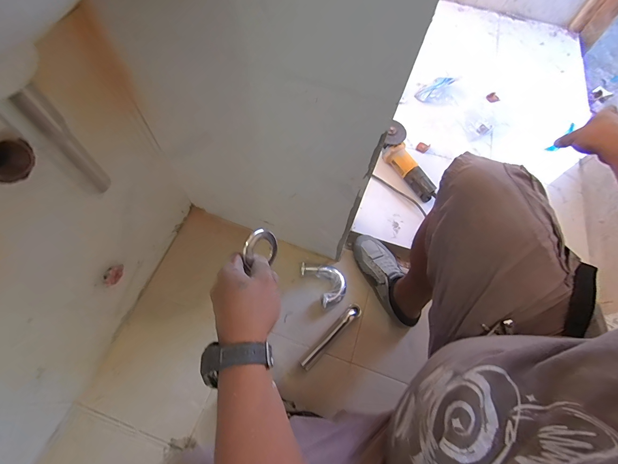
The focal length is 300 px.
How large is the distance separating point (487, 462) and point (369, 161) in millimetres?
389

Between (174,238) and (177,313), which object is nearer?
(177,313)

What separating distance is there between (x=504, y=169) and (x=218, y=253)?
0.68m

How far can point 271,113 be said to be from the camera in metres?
0.47

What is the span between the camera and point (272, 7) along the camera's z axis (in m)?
0.33

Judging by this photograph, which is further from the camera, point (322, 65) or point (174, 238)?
point (174, 238)

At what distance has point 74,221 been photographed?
61.4 cm

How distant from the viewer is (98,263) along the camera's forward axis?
26.05 inches

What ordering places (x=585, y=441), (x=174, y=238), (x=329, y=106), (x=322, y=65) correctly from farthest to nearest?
1. (x=174, y=238)
2. (x=329, y=106)
3. (x=322, y=65)
4. (x=585, y=441)

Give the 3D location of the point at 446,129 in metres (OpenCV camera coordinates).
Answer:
(0.504, -0.374, 1.089)

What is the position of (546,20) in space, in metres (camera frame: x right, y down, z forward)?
(1.147, -1.021, 1.440)

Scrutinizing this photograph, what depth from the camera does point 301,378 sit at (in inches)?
28.80

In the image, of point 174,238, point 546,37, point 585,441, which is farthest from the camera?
point 546,37

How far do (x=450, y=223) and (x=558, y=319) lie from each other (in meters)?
0.18

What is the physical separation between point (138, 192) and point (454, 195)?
671 millimetres

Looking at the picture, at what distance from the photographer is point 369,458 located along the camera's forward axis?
0.34 m

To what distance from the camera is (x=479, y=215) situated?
42.4 cm

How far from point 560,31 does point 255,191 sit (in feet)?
5.60

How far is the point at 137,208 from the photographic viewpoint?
0.71 m

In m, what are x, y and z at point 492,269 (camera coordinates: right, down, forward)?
(0.254, 0.052, 0.412)

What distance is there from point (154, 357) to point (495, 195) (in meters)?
0.81

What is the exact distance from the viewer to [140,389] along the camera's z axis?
71.8 cm

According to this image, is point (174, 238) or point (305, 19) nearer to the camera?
point (305, 19)
